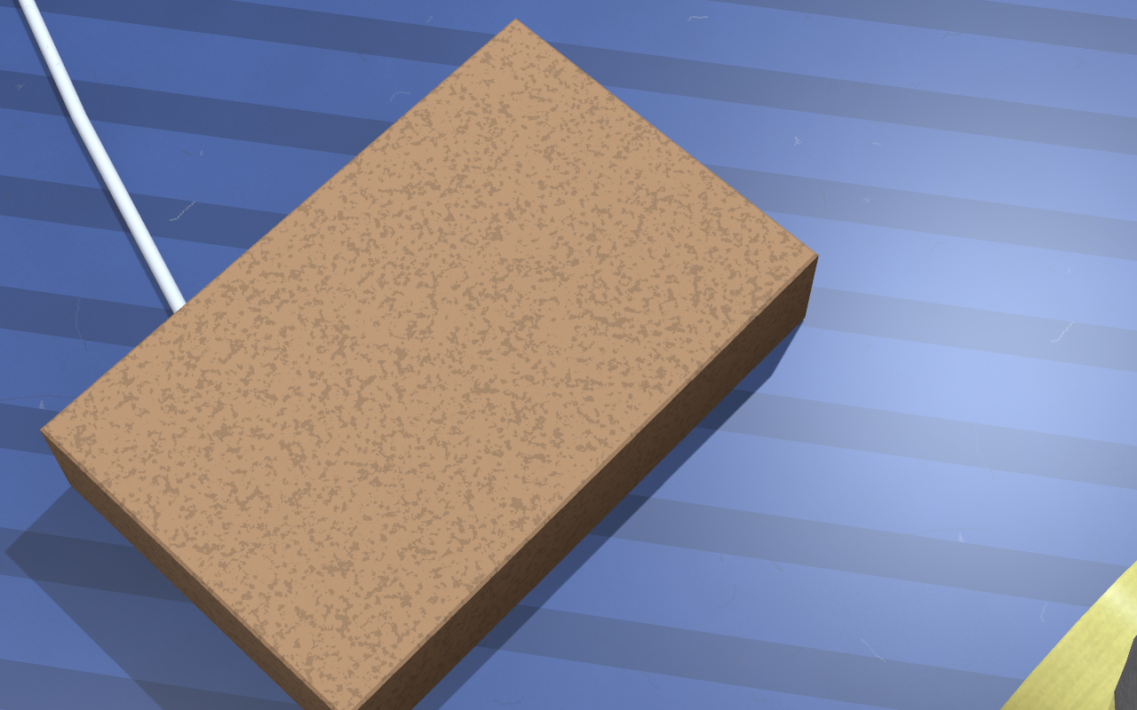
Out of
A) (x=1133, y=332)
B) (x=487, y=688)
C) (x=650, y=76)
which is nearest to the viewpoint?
(x=487, y=688)

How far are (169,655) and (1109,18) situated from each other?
30.8cm

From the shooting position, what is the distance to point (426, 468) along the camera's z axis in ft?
1.582

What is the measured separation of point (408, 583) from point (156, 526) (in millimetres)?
59

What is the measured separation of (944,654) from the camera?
0.498 meters

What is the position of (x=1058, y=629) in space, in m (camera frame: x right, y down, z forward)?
(0.118, 0.066, 0.501)

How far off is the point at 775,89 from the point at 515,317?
0.118 meters

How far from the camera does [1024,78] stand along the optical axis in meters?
0.572

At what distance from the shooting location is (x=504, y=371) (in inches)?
19.42

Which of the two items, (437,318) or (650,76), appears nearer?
(437,318)

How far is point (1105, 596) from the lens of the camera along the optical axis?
34.7cm

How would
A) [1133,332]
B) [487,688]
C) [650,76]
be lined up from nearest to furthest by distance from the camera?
[487,688], [1133,332], [650,76]

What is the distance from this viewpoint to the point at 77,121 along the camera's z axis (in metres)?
0.561

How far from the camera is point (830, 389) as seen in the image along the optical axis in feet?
1.738

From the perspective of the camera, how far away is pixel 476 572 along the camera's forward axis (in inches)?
18.53

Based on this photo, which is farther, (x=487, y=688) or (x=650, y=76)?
(x=650, y=76)

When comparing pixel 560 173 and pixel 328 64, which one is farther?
pixel 328 64

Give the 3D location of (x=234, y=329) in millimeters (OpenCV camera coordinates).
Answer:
(-80, -6, 498)

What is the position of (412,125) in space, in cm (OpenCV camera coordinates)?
(-3.9, -5.8, 52.4)

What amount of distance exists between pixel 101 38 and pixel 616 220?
0.541 feet

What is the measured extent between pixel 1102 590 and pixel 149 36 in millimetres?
295

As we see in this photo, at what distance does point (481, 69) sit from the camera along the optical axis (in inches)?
20.92

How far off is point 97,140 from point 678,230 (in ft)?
0.534
